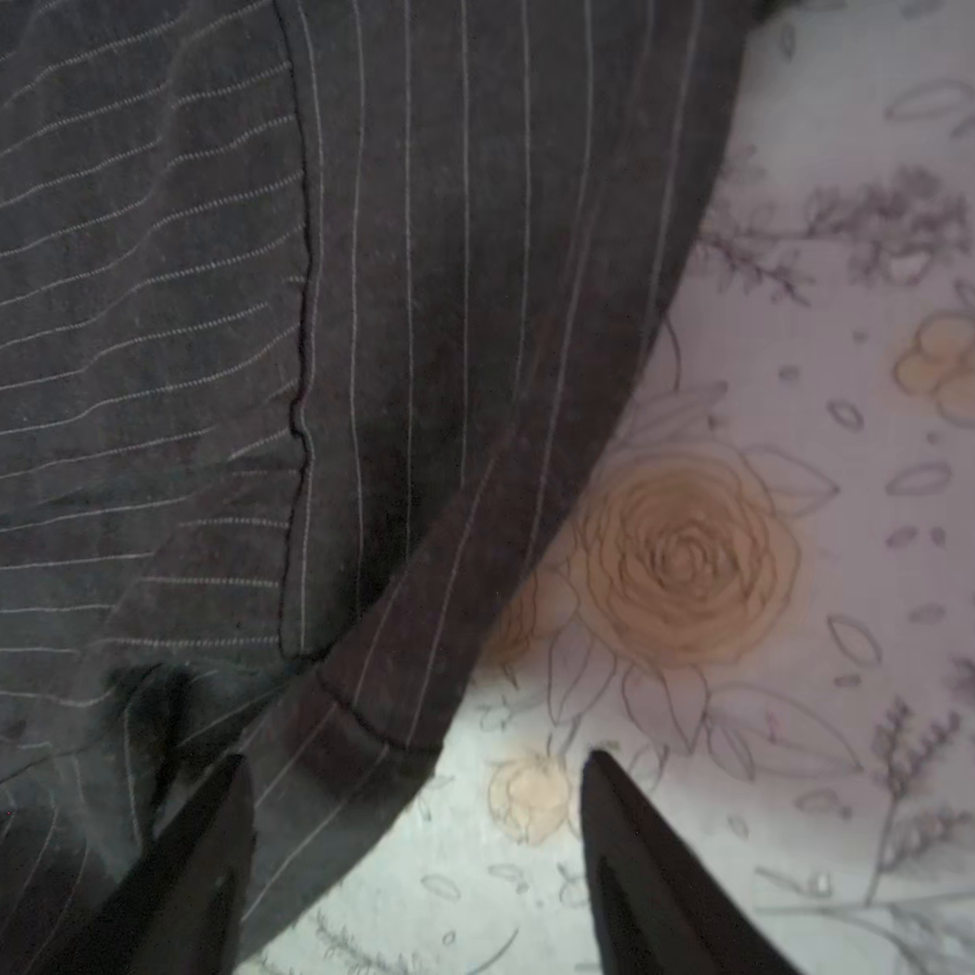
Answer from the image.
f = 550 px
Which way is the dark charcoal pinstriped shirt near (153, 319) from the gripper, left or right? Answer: left
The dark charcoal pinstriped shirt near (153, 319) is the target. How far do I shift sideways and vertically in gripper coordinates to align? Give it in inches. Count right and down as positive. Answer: [-2.4, -2.3]
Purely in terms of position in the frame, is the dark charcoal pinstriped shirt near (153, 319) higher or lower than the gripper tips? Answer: higher
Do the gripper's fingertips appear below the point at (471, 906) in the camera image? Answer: no
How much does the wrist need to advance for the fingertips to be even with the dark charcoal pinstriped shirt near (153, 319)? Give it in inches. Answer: 2.8
